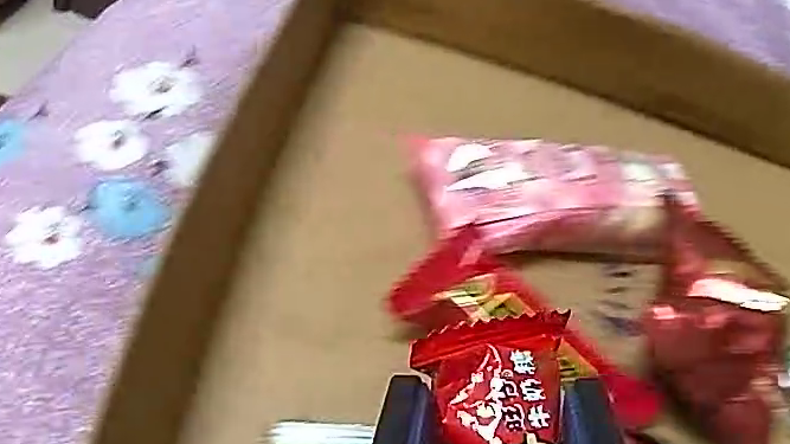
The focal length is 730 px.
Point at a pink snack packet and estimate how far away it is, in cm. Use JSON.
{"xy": [533, 195], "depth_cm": 19.7}
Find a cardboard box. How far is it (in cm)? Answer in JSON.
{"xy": [263, 319], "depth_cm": 17.1}
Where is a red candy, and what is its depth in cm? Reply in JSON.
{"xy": [493, 372], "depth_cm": 12.3}
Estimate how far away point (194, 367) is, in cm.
15.5
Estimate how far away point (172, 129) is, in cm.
19.2
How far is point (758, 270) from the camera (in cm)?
19.4
